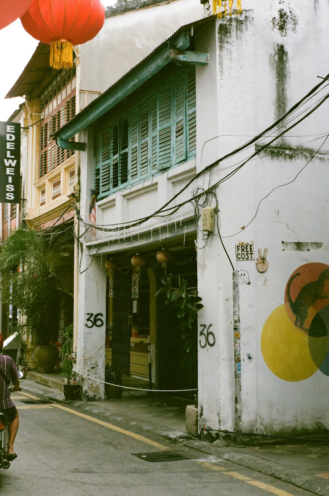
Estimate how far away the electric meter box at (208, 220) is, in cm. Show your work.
Opposite edges: (208, 207), (208, 232)
Real span ≈ 38.4 cm
Apparent span = 232 − 207 = 25 px
Focal length ≈ 570 px
Distance from the camera = focal length × real span / apparent span = 570 × 38.4 / 25 = 875.5 cm
